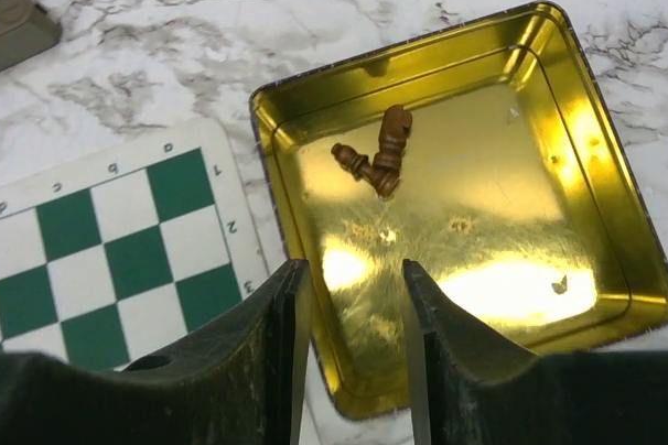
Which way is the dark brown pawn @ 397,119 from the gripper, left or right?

right

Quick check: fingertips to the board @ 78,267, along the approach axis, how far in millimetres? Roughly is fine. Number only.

78

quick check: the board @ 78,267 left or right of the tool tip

left

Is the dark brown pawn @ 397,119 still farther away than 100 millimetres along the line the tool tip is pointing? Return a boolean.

True

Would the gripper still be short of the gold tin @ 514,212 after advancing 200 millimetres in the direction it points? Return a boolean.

False

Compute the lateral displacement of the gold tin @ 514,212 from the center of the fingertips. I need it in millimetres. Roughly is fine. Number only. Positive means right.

+88

